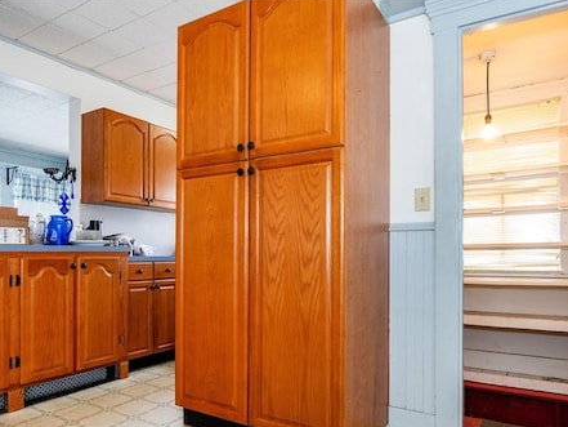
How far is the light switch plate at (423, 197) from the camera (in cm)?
205.7
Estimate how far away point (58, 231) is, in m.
2.848
